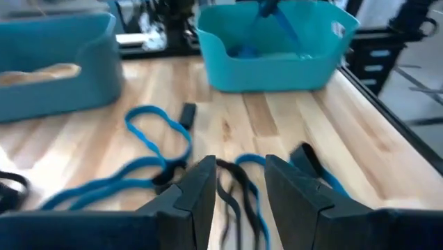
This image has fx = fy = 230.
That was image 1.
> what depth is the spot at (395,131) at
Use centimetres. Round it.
About 34 cm from the camera.
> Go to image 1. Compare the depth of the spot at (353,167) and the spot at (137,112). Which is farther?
The farther one is the spot at (137,112).
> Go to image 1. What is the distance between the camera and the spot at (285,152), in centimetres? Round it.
It's about 32 cm away.
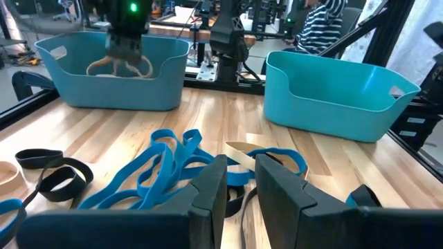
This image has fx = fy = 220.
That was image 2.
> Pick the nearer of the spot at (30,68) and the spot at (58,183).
The spot at (58,183), by the look of it.
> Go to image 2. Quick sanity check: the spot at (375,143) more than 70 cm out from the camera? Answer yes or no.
No.
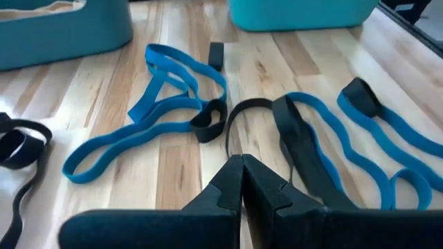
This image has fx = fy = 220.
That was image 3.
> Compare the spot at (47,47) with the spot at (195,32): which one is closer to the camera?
That's the spot at (47,47).
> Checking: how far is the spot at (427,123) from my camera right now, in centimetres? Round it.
Close to 25 cm.
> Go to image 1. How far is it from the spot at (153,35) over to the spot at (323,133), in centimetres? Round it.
Somewhere around 52 cm.
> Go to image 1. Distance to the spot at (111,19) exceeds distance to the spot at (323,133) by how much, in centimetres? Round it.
Roughly 8 cm.
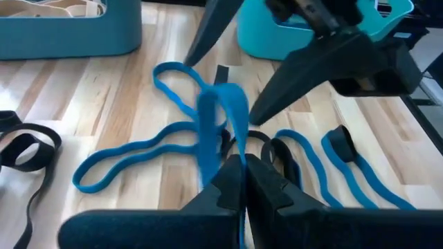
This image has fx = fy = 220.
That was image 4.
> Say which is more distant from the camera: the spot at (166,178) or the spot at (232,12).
The spot at (166,178) is more distant.
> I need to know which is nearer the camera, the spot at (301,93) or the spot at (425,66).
It looks like the spot at (301,93) is nearer.
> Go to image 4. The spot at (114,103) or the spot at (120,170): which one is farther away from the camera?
Looks like the spot at (114,103).
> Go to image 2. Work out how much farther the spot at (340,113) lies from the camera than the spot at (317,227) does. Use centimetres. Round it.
The gap is 36 cm.
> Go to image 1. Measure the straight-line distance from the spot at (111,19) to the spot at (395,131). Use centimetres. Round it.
Roughly 52 cm in a straight line.
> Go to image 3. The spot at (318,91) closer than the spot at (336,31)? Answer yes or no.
Yes.
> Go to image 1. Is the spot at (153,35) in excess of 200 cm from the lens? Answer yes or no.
No.
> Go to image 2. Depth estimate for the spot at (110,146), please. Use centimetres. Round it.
Its depth is about 36 cm.
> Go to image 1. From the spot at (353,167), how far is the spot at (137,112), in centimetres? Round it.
Around 35 cm, point to point.
